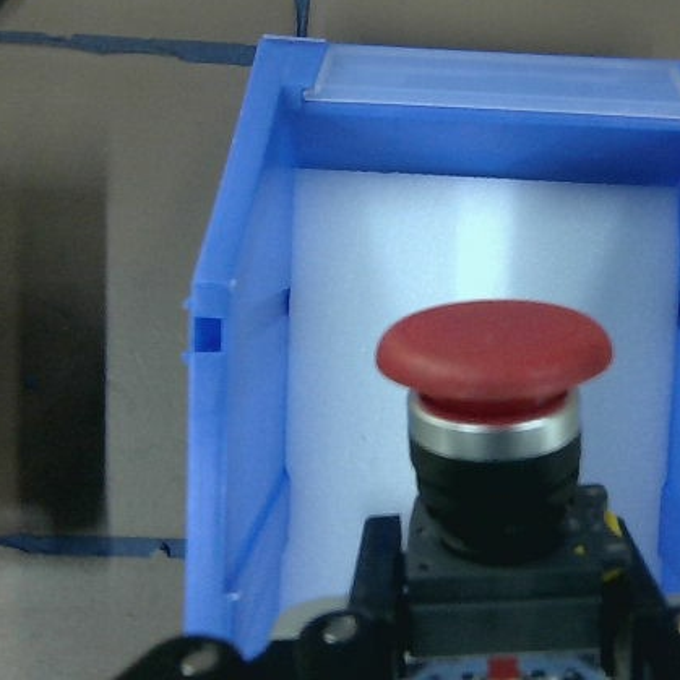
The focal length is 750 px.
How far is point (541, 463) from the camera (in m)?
0.13
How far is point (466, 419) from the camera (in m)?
0.13
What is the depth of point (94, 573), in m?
0.37
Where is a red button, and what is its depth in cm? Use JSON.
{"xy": [490, 362], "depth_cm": 12.7}
